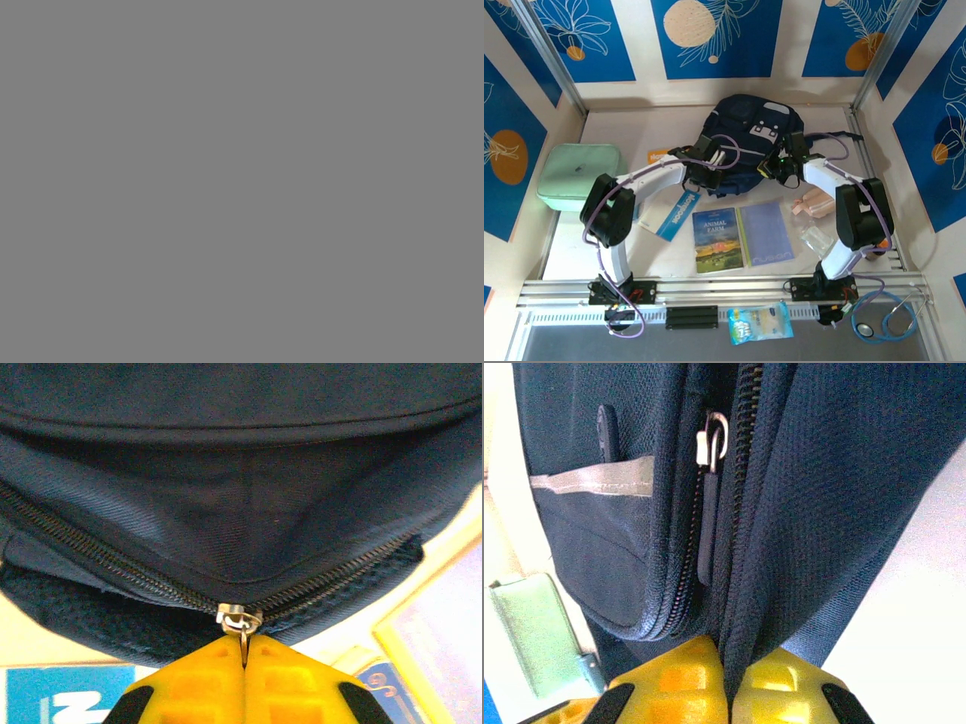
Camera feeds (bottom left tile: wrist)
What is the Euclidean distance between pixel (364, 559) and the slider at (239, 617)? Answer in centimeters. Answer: 5.0 cm
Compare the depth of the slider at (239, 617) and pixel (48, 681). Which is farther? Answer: Pixel (48, 681)
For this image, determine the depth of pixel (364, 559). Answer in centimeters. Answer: 10.7 cm
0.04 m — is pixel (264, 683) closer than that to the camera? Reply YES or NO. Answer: NO
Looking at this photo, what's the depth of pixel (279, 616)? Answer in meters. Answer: 0.105 m
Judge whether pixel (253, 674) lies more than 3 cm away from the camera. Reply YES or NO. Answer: YES
